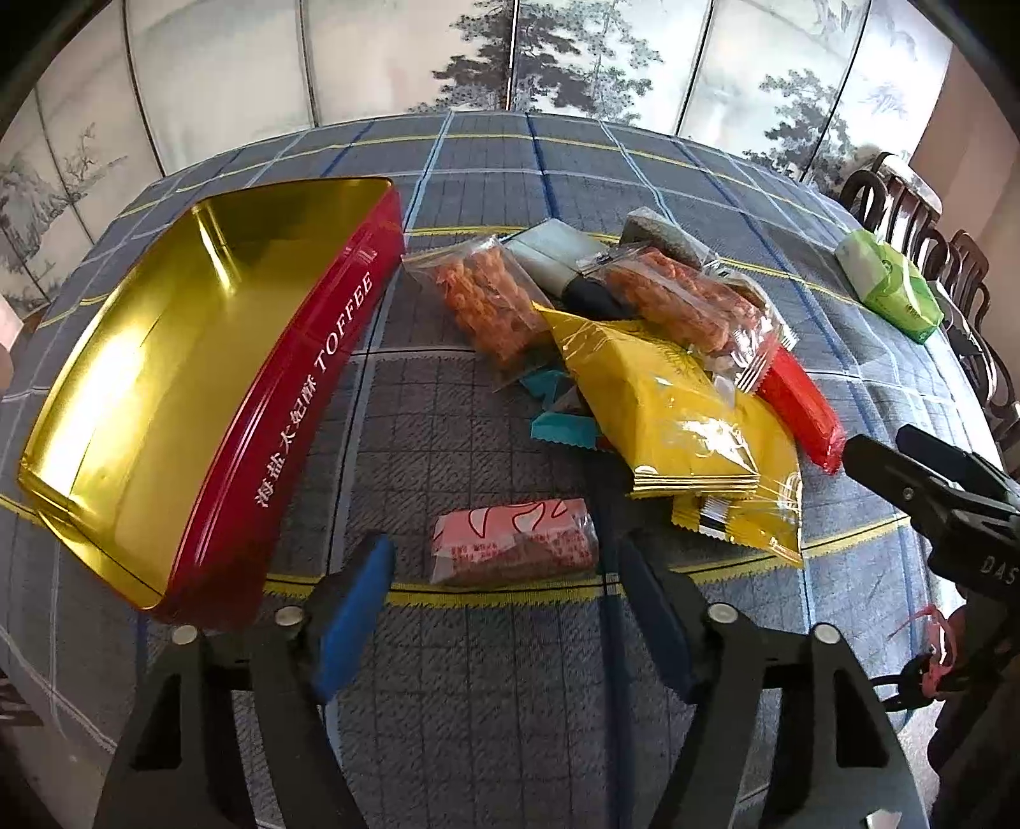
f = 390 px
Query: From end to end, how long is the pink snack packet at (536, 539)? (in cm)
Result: 4.8 cm
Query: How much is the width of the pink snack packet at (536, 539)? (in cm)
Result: 2.3 cm
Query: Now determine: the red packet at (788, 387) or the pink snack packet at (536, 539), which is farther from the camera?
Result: The red packet
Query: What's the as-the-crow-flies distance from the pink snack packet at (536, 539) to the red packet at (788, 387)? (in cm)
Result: 15.2 cm
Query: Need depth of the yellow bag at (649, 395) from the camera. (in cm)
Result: 11.8 cm
